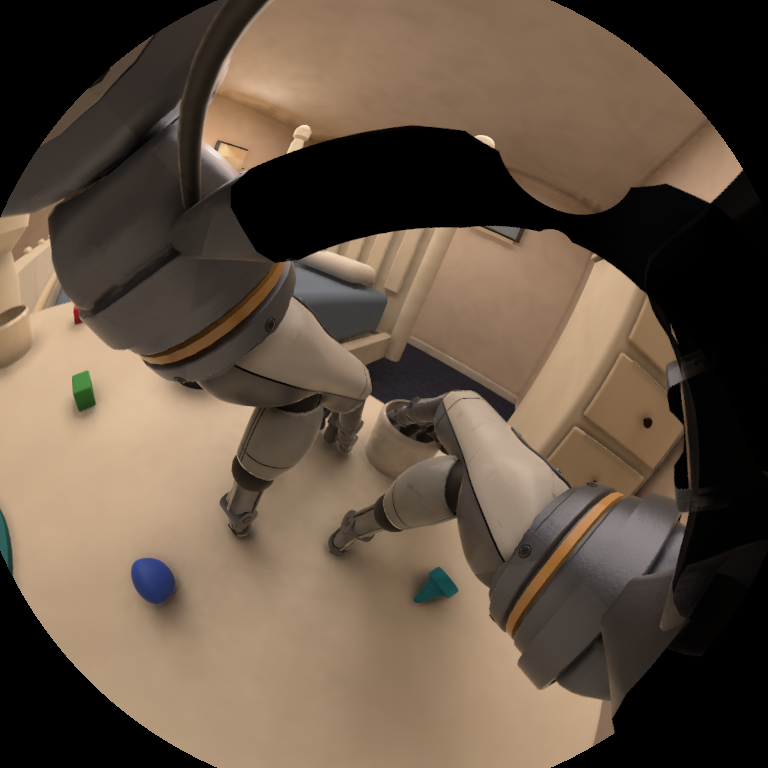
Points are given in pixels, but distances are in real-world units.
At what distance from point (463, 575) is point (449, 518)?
116 millimetres

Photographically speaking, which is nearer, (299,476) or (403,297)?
(299,476)

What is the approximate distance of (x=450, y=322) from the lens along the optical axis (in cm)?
298.2

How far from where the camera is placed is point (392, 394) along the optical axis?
1.94 m

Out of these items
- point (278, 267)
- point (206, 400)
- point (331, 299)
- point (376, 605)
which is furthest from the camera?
point (331, 299)

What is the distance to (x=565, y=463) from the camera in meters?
0.57

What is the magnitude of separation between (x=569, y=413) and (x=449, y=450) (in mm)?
648

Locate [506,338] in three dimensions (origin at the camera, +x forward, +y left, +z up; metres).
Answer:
(2.733, -1.459, 0.542)

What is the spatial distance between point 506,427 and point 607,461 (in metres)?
0.75

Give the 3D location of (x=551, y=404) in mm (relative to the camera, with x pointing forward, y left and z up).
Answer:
(692, -543, -66)

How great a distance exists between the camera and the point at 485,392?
2.78 meters

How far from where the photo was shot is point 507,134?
135.8cm

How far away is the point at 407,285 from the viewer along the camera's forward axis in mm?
1794

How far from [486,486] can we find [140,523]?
197 mm

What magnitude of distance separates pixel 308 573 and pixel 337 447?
0.402 ft

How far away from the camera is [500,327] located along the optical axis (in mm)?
2728

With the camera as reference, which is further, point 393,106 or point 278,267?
point 393,106

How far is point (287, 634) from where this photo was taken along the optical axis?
3.22 inches

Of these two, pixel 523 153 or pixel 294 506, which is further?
pixel 523 153

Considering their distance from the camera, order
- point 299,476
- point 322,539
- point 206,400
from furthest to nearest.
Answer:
point 206,400
point 299,476
point 322,539

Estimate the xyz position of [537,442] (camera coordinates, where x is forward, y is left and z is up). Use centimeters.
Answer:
(65.2, -46.4, -17.7)

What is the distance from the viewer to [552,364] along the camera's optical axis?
0.86m

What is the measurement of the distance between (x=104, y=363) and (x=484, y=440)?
1.219 feet
